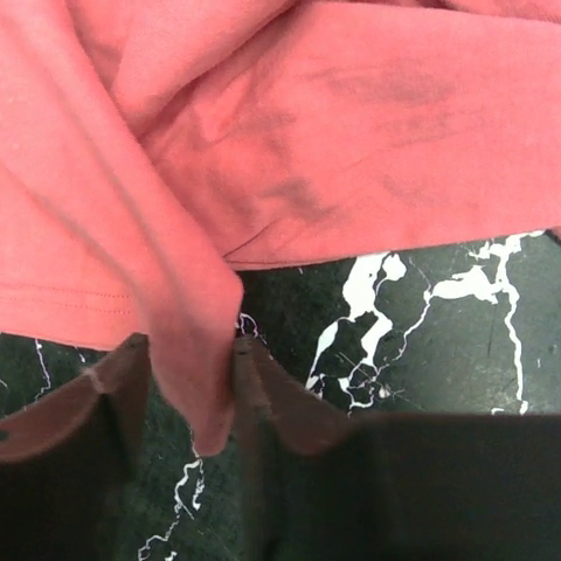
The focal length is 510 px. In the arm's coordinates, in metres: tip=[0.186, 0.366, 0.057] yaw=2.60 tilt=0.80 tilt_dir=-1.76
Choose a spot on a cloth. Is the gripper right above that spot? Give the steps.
Cloth: at (77, 104)
Going straight down, the gripper lands at: (195, 341)
Error right in the picture ≈ -0.039 m
Error up in the picture ≈ 0.073 m
Picture right, in the arm's axes = (cos(yaw), sin(yaw)) = (cos(2.60), sin(2.60)) = (-0.857, 0.516)
Picture up, in the arm's axes = (-sin(yaw), cos(yaw)) = (-0.516, -0.857)
Move = error right · picture right + error up · picture up = -0.039 · (-0.857, 0.516) + 0.073 · (-0.516, -0.857) = (-0.004, -0.083) m
New position = tip + move = (0.186, 0.366) + (-0.004, -0.083) = (0.182, 0.283) m
Length of the move = √((-0.004)² + (-0.083)²) = 0.083 m
Lined up (within 0.02 m)? 0.083 ≥ 0.02, so no
